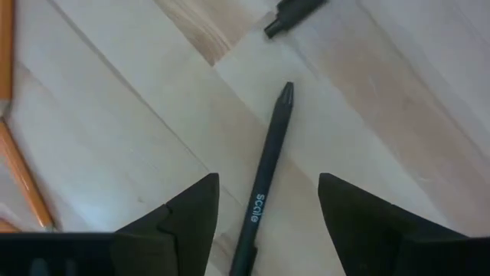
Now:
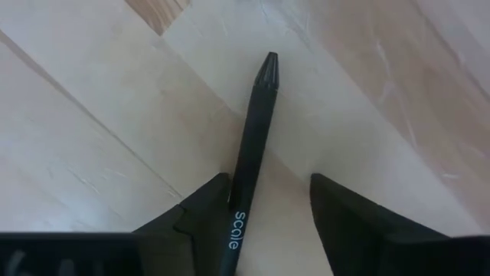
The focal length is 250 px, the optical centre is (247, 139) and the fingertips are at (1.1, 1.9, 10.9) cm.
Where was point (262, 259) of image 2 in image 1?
[277, 233]
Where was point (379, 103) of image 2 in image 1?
[368, 122]
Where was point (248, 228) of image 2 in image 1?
[266, 208]
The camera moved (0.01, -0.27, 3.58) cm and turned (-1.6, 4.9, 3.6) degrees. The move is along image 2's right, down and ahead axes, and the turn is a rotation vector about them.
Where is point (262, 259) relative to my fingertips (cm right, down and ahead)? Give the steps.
In image 1: (277, 233)
Lens distortion: small
Without the rotation = (277, 233) rotated by (1.6, -4.9, -3.6) degrees = (261, 223)
Parallax in y = 223 − 259 = -36 px
Pixels from centre = 223 − 139 = 84 px
Depth = (focal length × move down − pixels from centre × move ahead) / parallax = (250 × (-0.27) − 84 × 3.58) / (-36) = (-67.5 − 300.72) / (-36) = -368.22 / (-36) = 10.2 cm
Right of the camera = (x − centre x) × depth / focal length = (262 − 247) × 10.2 / 250 = 0.6 cm
Down from the camera = (y − centre y) × depth / focal length = (259 − 139) × 10.2 / 250 = 4.9 cm
Offset = (right, down, depth) − fingertips = (0.6, 4.9, 10.2) − (1.1, 1.9, 10.9) = (-0.5, 3.0, -0.7) cm
Is that point where the fingertips would close? no
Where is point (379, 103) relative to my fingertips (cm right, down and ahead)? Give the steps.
In image 1: (368, 122)
Lens distortion: small
Without the rotation = (368, 122) rotated by (1.6, -4.9, -3.6) degrees = (341, 109)
Parallax in x = 341 − 379 = -38 px
Pixels from centre = 341 − 247 = 94 px
Depth = (focal length × move right − pixels from centre × move ahead) / parallax = (250 × 0.01 − 94 × 3.58) / (-38) = (2.5 − 336.52) / (-38) = -334.02 / (-38) = 8.8 cm
Right of the camera = (x − centre x) × depth / focal length = (379 − 247) × 8.8 / 250 = 4.6 cm
Down from the camera = (y − centre y) × depth / focal length = (103 − 139) × 8.8 / 250 = -1.3 cm
Offset = (right, down, depth) − fingertips = (4.6, -1.3, 8.8) − (1.1, 1.9, 10.9) = (3.5, -3.2, -2.1) cm
Is that point where the fingertips would close? no
